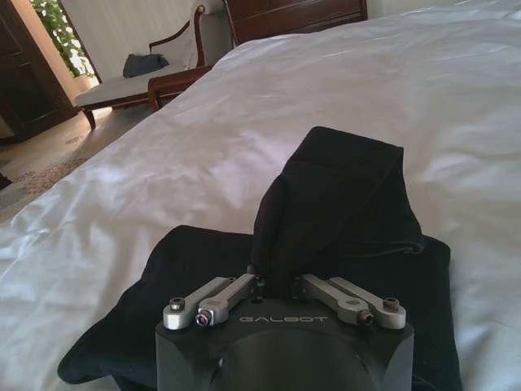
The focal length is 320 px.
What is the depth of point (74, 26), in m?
3.71
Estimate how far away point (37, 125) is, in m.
4.13
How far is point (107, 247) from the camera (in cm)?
39.4
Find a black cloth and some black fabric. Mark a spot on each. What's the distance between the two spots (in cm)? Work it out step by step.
Black cloth: pixel (335, 216), depth: about 19.5 cm
Black fabric: pixel (138, 65), depth: about 339.2 cm
Gap in the image plane: about 194.9 cm
Depth gap = 339.2 - 19.5 = 319.7 cm
Distance = sqrt(gap in the image plane^2 + depth gap^2) = sqrt(194.9^2 + 319.7^2) = 374.4 cm
